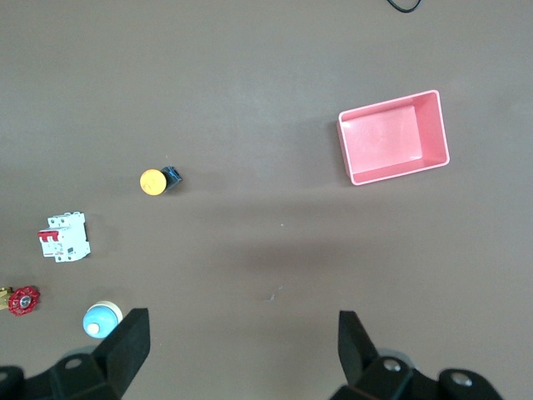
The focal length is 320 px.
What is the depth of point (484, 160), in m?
0.529
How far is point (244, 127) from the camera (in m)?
0.540
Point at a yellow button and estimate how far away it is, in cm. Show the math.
Pixel: (152, 178)
Edges: (140, 182), (166, 182)
Span in pixels = 166 - 140 = 26 px
True span ≈ 3.8 cm
Distance = focal length · true span / span in pixels = 320 · 3.8 / 26 = 46.8 cm
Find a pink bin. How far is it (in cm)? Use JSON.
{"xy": [393, 137], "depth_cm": 52.9}
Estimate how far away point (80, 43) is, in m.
0.531
